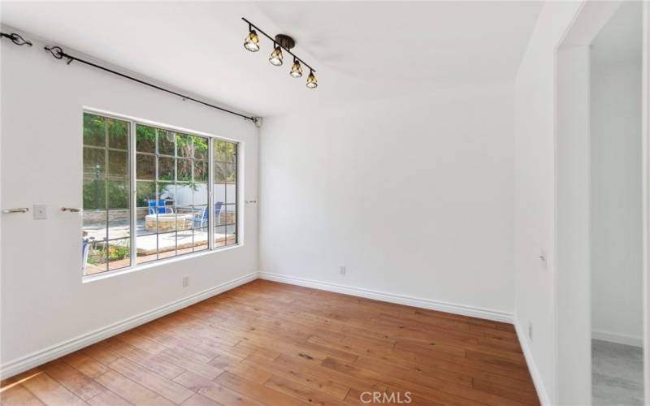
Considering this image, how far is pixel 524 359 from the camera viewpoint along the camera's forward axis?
2268 mm

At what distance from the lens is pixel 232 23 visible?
1.97m

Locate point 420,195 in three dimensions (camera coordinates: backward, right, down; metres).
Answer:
(-3.31, 1.15, -0.09)

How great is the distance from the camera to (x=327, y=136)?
12.6 ft

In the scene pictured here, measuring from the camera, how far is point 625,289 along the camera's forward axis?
8.16ft

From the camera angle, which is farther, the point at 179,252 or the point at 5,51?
the point at 179,252

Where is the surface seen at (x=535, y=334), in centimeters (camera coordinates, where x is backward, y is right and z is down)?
(-199, 153, 95)

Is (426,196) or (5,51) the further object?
(426,196)

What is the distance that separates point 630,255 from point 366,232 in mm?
2485

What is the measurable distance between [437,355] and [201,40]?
324 centimetres

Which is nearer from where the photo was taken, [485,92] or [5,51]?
[5,51]

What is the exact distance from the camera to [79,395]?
1.87 metres

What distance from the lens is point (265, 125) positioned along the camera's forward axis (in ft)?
14.2

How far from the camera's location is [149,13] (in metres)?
1.87

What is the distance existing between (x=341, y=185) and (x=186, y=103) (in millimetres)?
2162

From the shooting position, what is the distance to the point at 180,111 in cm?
322

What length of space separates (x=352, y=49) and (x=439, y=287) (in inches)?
106

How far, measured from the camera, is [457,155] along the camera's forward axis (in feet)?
10.3

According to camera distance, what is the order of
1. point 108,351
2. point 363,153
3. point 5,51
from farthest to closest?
point 363,153 → point 108,351 → point 5,51

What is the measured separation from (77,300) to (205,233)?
1544 millimetres

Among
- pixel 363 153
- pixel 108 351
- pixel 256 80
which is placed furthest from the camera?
pixel 363 153

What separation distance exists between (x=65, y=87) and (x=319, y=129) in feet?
8.69

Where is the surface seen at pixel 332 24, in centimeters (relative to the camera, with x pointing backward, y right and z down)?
(-197, 6, -128)
